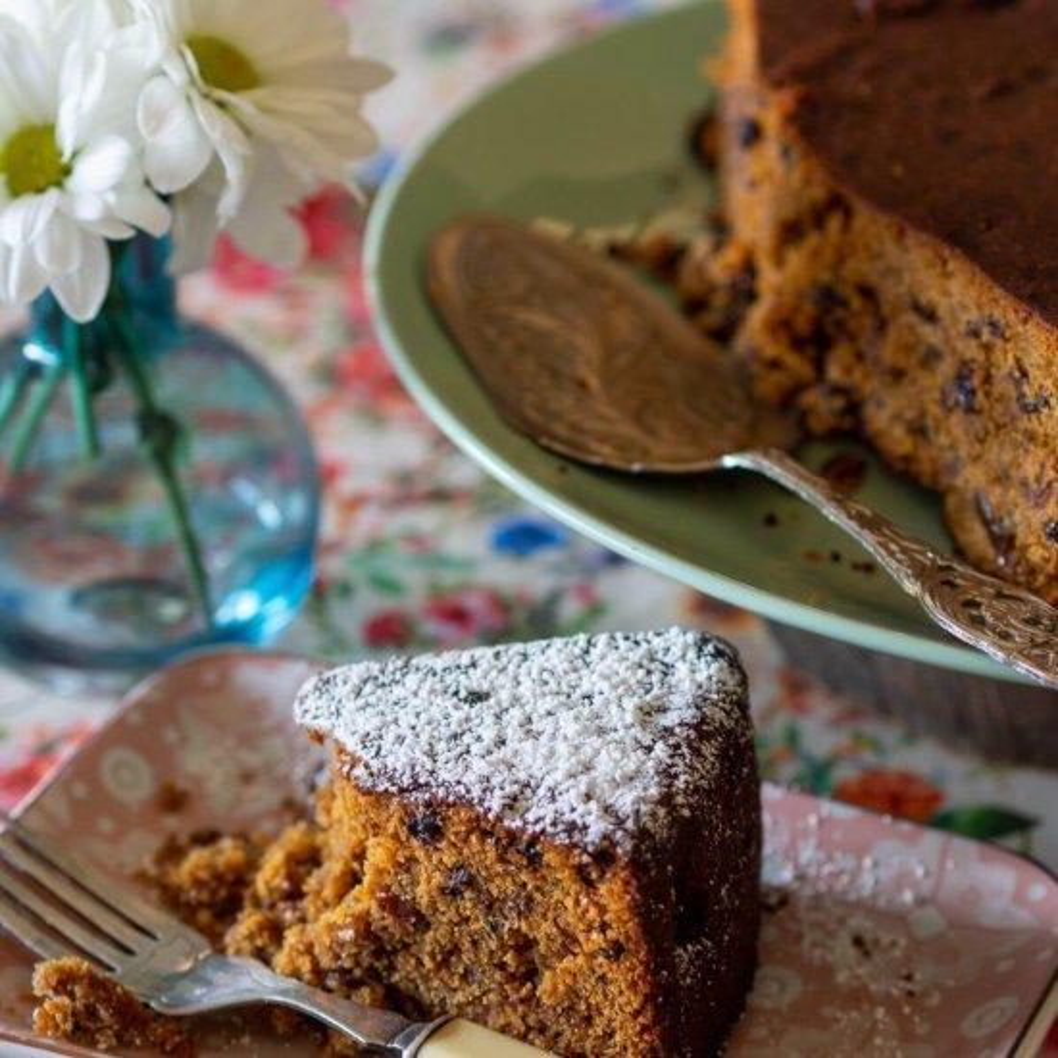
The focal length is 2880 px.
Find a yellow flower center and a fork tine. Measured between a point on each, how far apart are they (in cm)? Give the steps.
Yellow flower center: pixel (224, 64), depth ≈ 52.6 cm
Fork tine: pixel (104, 887), depth ≈ 52.2 cm
Gap in the image plane ≈ 15.1 cm
Depth gap = 52.6 - 52.2 = 0.4 cm
Total distance = √(gap in the image plane² + depth gap²) = √(15.1² + 0.4²) = 15.1 cm
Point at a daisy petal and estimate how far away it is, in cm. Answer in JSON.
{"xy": [172, 137], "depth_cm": 50.9}
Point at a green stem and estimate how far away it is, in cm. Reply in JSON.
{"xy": [162, 458], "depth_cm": 59.2}
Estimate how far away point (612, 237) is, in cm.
66.7
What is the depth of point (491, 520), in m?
0.663
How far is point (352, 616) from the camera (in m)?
0.633
